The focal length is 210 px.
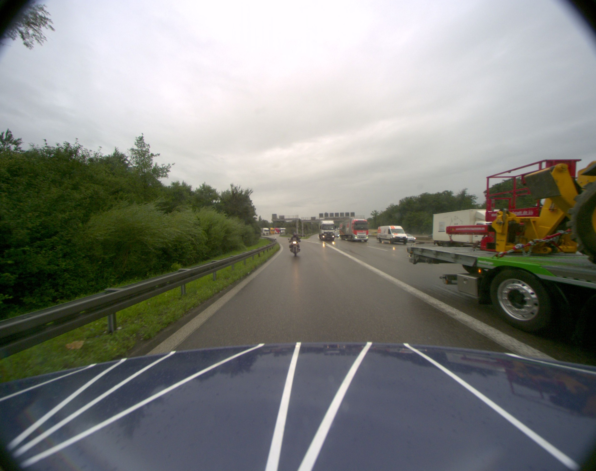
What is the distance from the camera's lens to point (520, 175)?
4.57 m

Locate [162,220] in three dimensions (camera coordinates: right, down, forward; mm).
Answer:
(-7030, -904, 10753)

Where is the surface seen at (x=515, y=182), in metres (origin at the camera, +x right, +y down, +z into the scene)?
(5.57, -1.43, 5.40)

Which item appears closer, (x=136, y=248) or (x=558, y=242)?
(x=558, y=242)

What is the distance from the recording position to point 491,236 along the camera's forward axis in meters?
4.21

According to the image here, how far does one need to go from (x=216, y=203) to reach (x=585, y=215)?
35.1 m

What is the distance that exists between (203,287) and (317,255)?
33.4ft

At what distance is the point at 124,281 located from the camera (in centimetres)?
1023

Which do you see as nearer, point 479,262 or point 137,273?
point 479,262

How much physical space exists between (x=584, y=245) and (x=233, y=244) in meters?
24.9

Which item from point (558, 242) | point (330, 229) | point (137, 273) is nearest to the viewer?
point (558, 242)

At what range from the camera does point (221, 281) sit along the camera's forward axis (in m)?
7.89

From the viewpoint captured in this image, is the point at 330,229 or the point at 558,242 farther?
the point at 330,229

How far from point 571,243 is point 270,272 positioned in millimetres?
8665

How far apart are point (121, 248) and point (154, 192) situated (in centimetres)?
845

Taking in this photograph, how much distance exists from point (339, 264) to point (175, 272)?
31.2 feet

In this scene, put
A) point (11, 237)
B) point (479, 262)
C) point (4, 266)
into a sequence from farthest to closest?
point (11, 237) > point (4, 266) > point (479, 262)

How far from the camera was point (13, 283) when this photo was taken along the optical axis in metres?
5.40

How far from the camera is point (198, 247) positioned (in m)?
15.4

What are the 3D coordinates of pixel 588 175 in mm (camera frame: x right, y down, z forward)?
(3418, -733, 2475)

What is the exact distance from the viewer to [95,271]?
8.23m

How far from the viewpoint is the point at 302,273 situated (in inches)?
349

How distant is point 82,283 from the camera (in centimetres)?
777
